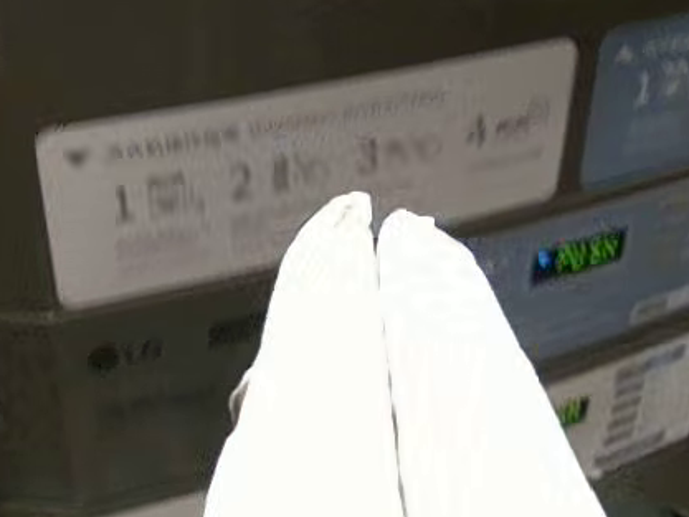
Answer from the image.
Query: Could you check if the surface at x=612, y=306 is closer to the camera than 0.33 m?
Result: no
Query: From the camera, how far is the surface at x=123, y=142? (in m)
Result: 0.501 m
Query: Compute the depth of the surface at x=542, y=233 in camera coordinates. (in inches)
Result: 25.9 in
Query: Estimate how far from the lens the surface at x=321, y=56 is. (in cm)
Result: 52.5 cm
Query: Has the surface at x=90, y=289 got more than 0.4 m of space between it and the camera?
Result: yes
